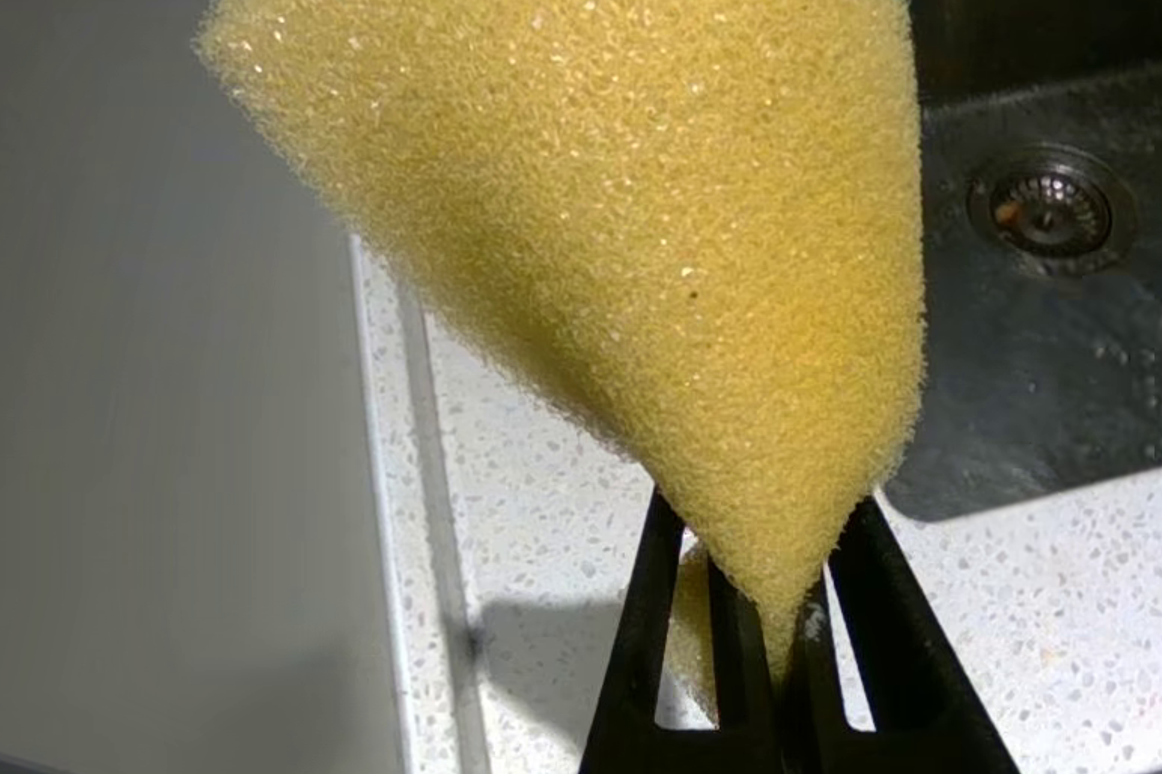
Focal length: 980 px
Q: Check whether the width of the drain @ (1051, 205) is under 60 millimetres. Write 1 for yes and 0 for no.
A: 0
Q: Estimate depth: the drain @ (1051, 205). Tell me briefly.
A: Roughly 692 millimetres from the viewpoint.
